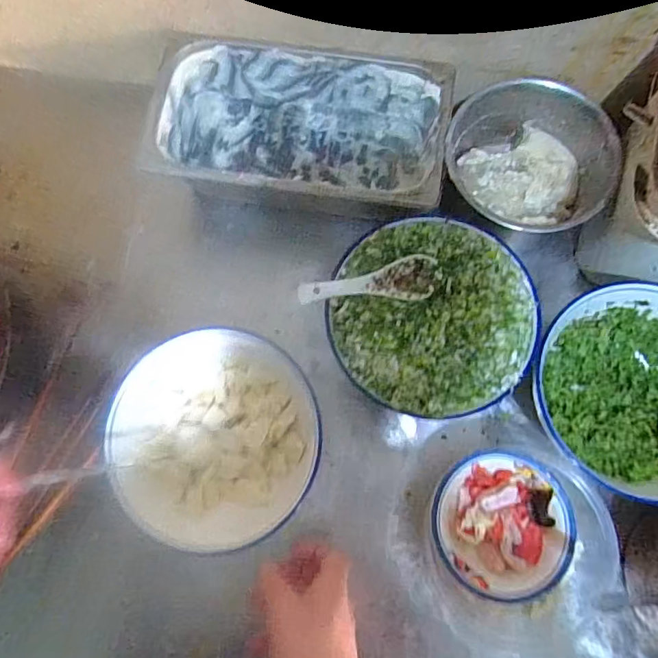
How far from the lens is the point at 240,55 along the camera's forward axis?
56.8 centimetres

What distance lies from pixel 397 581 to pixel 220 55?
606 millimetres

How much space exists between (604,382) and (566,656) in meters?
0.269

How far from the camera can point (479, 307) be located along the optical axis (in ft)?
1.500

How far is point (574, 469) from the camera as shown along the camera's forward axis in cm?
47.2

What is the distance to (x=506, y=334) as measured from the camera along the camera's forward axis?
1.456ft

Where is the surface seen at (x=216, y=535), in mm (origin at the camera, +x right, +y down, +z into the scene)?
(-104, 192, 462)

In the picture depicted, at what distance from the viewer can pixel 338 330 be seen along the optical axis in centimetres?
46.9

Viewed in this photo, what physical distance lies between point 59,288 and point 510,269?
20.16 inches

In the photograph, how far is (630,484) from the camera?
457mm

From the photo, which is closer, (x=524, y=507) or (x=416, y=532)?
(x=524, y=507)

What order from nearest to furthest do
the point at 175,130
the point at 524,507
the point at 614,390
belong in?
the point at 524,507
the point at 614,390
the point at 175,130

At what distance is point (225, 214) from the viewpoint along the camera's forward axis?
0.611 meters

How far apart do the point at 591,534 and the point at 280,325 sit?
37.7 centimetres

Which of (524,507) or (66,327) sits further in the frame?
(66,327)

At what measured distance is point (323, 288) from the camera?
47.2 centimetres

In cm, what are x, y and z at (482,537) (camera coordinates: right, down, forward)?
(13.7, 18.6, 44.3)

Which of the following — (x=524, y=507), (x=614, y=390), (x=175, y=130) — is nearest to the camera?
(x=524, y=507)

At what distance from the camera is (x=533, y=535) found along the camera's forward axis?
451 millimetres

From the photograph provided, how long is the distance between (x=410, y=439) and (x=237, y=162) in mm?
396

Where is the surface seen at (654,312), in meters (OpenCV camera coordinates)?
(0.327, -0.017, 0.499)

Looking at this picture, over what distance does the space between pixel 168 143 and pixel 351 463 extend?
1.345 feet

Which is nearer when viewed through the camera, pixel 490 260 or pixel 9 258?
pixel 490 260
